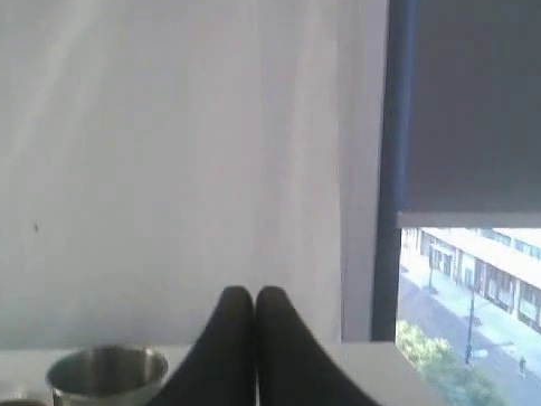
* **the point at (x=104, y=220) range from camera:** 77.8cm
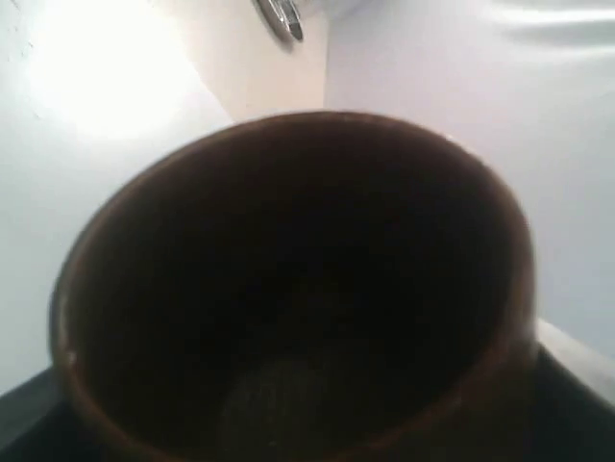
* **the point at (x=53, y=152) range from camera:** 48.0cm
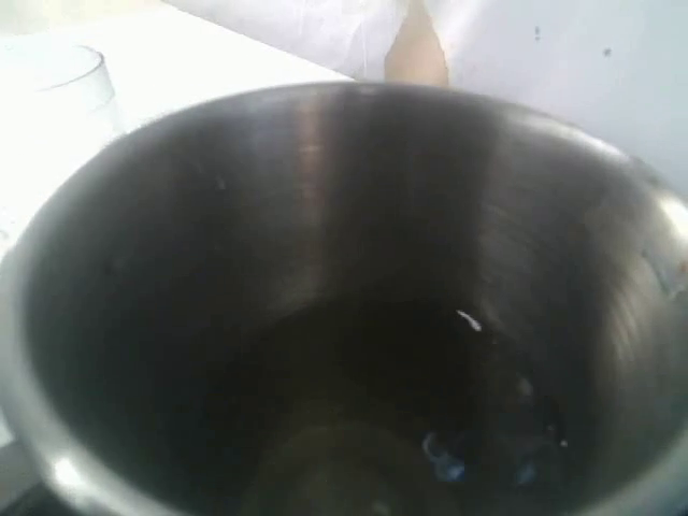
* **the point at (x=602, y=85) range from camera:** 50.1cm
